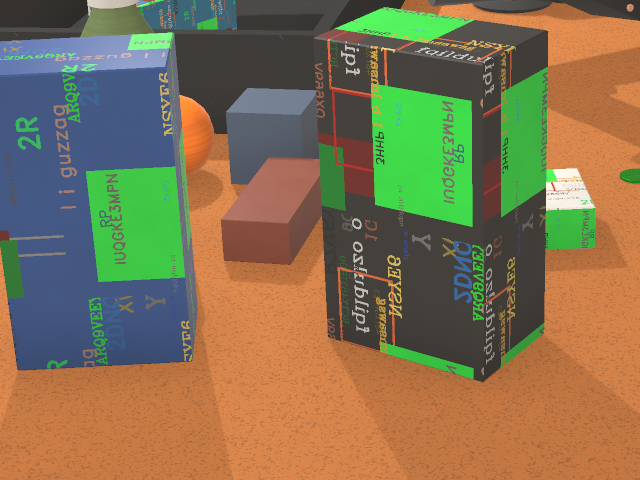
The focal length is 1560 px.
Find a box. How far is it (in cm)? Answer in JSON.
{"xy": [95, 202], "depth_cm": 77.8}
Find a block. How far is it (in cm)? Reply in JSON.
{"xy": [274, 212], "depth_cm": 92.7}
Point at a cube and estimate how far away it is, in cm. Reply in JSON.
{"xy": [270, 129], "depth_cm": 102.3}
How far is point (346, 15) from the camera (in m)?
1.168
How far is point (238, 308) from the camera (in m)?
0.871
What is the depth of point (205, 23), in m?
1.232
